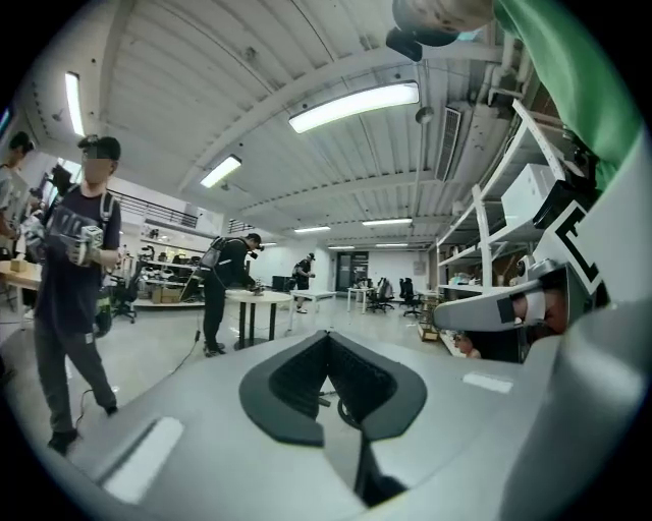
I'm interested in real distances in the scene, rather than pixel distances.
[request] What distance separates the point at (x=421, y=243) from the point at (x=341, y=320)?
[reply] 4.40m.
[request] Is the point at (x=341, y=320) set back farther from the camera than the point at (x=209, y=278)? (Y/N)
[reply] Y.
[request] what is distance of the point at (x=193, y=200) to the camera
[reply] 3.10m.
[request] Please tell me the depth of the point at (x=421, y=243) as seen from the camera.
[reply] 5.52m.
